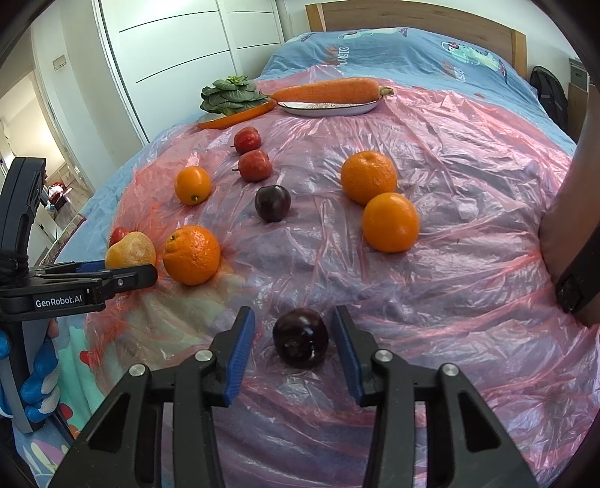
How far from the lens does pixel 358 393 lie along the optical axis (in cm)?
6.3

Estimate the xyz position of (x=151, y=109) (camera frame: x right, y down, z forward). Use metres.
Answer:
(-0.617, -0.624, 0.724)

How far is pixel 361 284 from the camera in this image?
125mm

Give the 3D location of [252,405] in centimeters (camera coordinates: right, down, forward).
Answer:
(-1.9, 7.2, 9.1)

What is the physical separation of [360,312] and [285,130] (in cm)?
25.7

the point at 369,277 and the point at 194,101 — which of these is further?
the point at 194,101

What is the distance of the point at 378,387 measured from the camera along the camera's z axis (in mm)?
63

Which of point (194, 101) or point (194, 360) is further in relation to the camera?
point (194, 101)

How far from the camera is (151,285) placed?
0.159 m

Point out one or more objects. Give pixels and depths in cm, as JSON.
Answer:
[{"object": "dark plum", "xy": [300, 336], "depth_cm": 10.0}]

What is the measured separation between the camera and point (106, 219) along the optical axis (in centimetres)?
26.7

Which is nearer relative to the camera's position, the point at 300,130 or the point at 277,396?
the point at 277,396

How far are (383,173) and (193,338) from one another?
0.550 ft

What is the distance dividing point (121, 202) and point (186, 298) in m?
0.225

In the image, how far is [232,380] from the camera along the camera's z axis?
0.069 meters

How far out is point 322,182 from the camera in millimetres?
190

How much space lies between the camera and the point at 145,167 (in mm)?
316

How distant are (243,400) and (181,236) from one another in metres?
0.113
